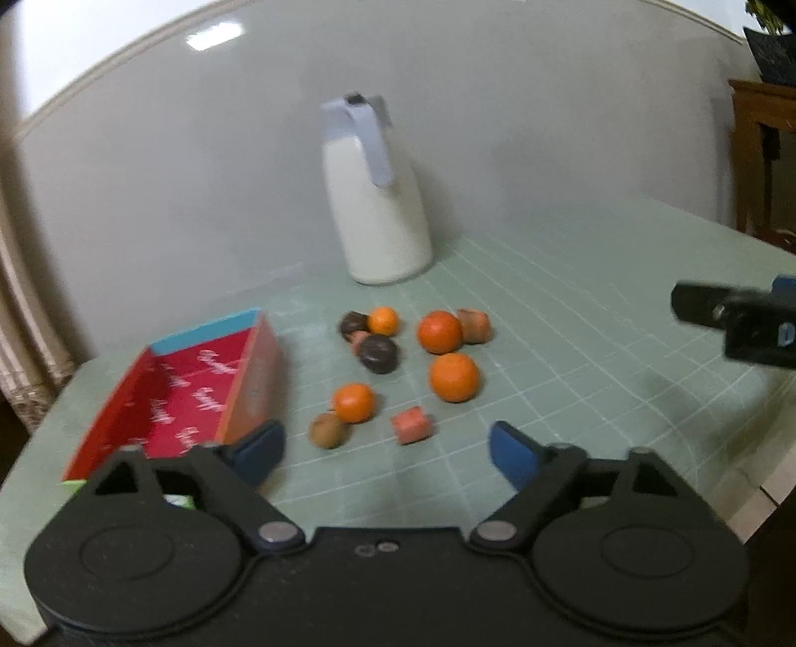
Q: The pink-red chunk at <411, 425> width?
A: ~2.5 cm
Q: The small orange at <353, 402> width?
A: ~3.4 cm
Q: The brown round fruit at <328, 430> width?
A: ~2.6 cm
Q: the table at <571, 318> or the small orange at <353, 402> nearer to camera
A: The small orange
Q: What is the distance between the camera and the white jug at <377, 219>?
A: ~45.9 cm
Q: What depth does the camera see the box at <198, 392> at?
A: ~37.1 cm
